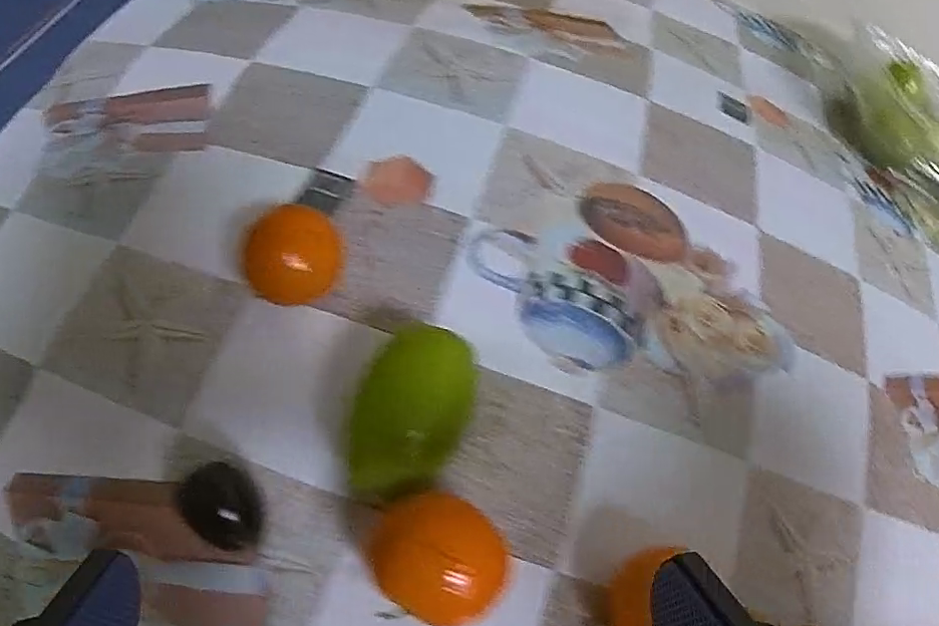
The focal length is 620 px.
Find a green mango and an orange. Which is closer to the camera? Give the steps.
Green mango: at (415, 392), depth ≈ 17.9 cm
Orange: at (437, 555), depth ≈ 15.5 cm
Comparison: 15.5 < 17.9
Answer: orange
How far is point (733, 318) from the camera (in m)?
0.233
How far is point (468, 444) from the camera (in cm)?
20.6
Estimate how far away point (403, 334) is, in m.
0.190
